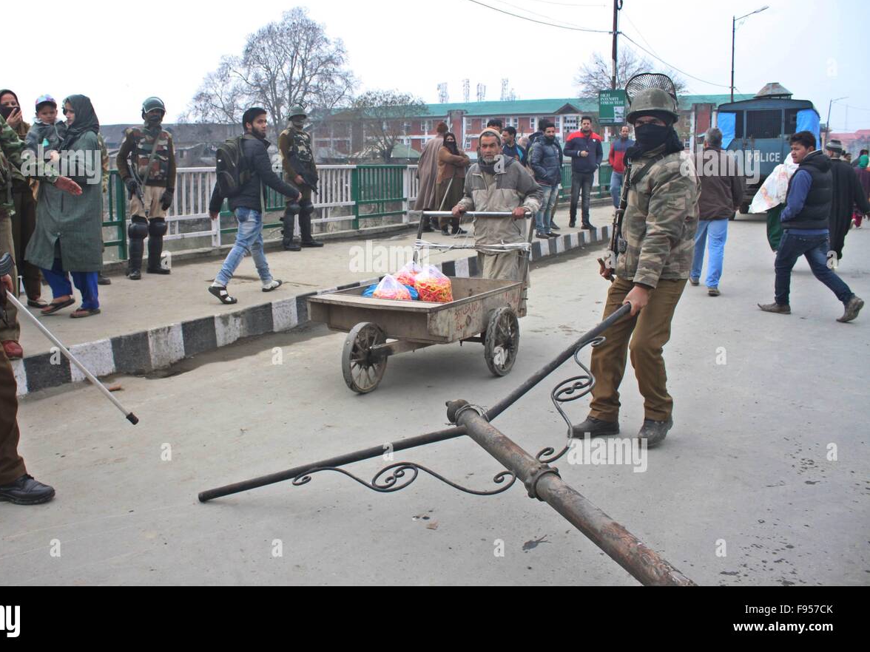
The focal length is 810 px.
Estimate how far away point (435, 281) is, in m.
5.961
